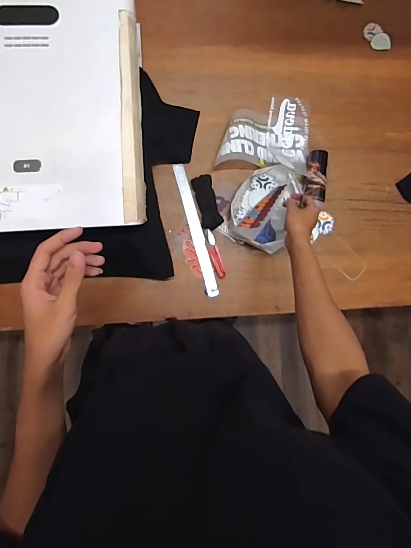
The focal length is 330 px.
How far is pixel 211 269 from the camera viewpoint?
0.774 m

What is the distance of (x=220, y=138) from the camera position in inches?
30.68

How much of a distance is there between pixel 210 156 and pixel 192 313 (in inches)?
15.09

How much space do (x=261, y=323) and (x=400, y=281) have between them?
0.816m

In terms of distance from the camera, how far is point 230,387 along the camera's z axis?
0.413 metres

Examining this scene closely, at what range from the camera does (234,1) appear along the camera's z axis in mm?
800

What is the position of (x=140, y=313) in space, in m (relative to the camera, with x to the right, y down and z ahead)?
(-0.150, 0.087, 0.767)

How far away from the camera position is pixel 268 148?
2.573 feet

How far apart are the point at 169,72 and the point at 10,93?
388 mm

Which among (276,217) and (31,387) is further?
(276,217)

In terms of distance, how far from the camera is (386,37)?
0.821m

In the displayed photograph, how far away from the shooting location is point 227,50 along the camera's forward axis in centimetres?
79.8

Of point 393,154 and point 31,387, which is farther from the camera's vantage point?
point 393,154

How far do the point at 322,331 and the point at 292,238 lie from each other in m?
0.187

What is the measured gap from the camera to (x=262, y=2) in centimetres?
80.5

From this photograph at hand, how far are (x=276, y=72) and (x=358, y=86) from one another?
22.4cm

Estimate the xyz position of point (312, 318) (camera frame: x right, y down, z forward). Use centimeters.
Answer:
(16.5, 6.5, 52.2)

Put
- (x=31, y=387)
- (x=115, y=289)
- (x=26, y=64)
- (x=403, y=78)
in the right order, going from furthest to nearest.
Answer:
1. (x=403, y=78)
2. (x=115, y=289)
3. (x=26, y=64)
4. (x=31, y=387)

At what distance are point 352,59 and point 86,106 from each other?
724 millimetres

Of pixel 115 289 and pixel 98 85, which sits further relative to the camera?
pixel 115 289

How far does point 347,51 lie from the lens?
82.4 centimetres

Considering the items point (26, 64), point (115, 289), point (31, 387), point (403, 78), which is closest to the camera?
point (31, 387)

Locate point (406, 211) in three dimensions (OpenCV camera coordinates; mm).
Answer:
(517, -166, 838)
